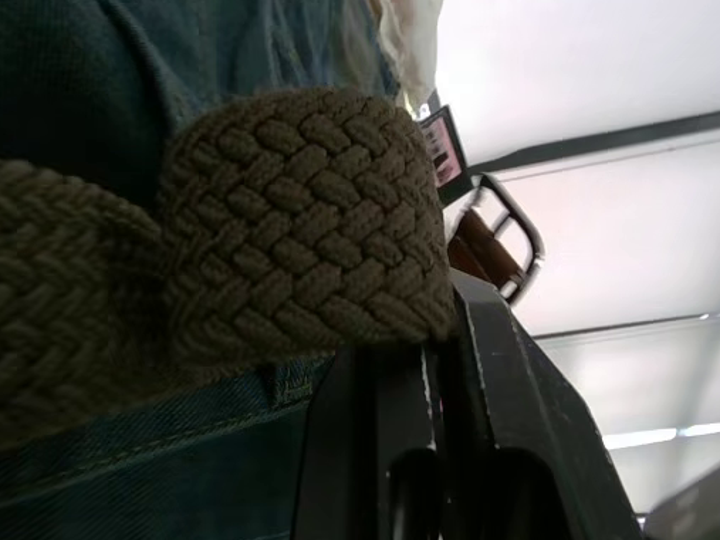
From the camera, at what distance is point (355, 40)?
447 mm

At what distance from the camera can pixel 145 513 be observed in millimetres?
132

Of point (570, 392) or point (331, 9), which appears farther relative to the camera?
point (331, 9)

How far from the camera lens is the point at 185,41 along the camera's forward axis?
0.176m

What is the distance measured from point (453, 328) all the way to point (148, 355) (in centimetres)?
4.0

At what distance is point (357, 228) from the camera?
0.067 metres

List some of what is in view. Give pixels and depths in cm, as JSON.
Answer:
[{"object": "braided belt", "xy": [296, 245], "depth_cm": 6.6}]

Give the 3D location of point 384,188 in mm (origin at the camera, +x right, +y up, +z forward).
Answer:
(3, 10, 70)

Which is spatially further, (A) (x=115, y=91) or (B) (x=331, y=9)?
(B) (x=331, y=9)

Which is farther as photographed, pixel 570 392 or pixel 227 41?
pixel 227 41

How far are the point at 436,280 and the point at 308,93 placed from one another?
0.094 ft

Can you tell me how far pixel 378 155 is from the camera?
71mm

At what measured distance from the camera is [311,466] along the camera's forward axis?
6.2 cm

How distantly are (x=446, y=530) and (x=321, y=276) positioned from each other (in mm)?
35

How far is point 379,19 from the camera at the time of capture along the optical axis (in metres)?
0.631

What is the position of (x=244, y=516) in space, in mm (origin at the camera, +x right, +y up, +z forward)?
(-33, -70, 161)

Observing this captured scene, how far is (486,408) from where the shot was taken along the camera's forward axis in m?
0.063
